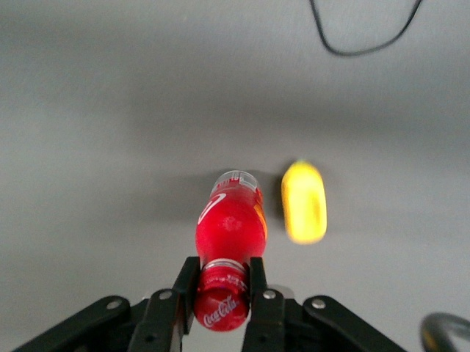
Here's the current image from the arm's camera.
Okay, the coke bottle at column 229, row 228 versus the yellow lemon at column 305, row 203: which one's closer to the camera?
the coke bottle
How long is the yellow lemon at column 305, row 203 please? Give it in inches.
3.4 inches
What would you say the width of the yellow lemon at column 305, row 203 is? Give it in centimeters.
4.4 centimeters
